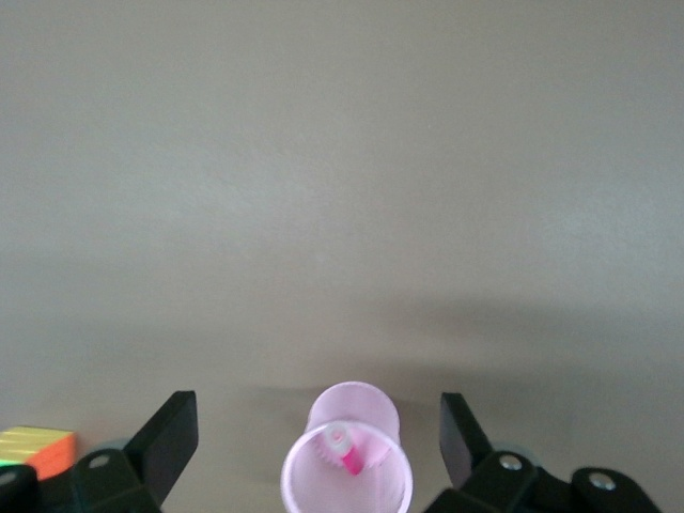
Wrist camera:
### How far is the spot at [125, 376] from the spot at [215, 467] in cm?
approximately 12.2 cm

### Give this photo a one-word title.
Gripper

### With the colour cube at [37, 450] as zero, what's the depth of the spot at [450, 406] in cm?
approximately -23.0 cm

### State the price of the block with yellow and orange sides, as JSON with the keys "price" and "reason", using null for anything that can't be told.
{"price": null, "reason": "The photo doesn't show what the block cost."}

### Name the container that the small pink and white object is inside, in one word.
Cup

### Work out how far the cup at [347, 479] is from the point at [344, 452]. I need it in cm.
approximately 2.2 cm

